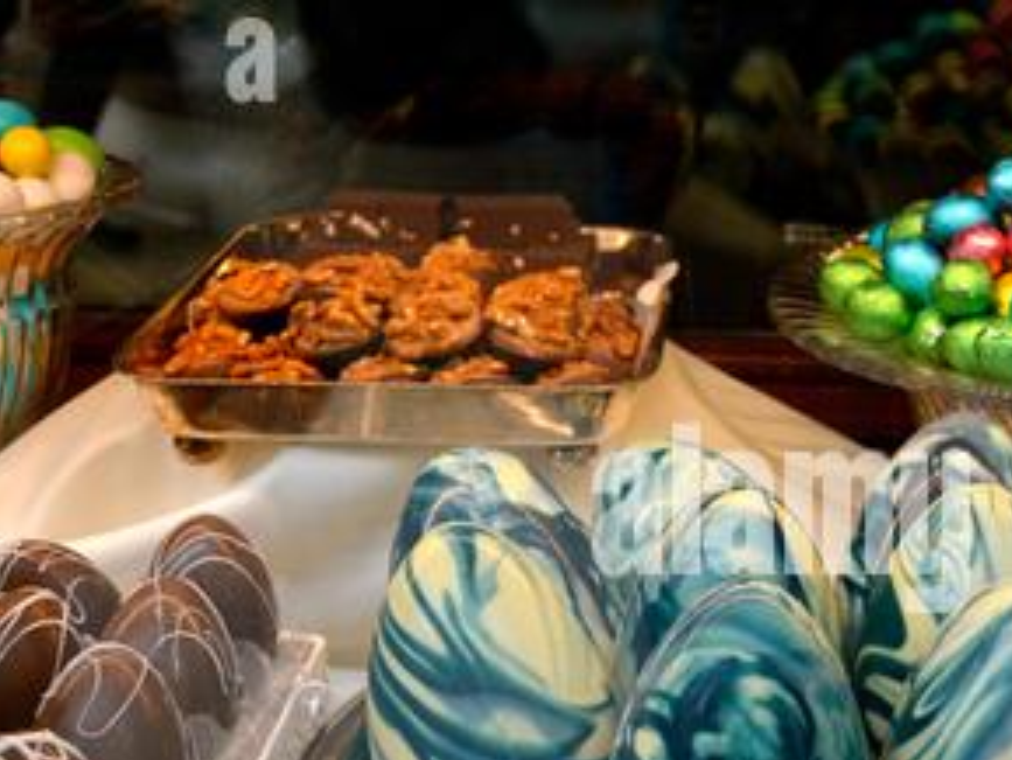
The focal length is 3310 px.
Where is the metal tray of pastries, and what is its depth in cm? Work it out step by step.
Position in the image: (411, 327)
Endpoints: (124, 348), (663, 306)
Apparent size = √((663 − 124)² + (348 − 306)²) = 541 px
Actual size ≈ 24.5 cm
Depth = focal length × actual size / apparent size = 3310 × 24.5 / 541 = 149.9 cm
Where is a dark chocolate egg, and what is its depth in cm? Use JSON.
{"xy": [124, 726], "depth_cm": 115.9}
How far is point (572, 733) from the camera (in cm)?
111.9
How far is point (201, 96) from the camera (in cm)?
155.0
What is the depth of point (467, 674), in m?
1.108
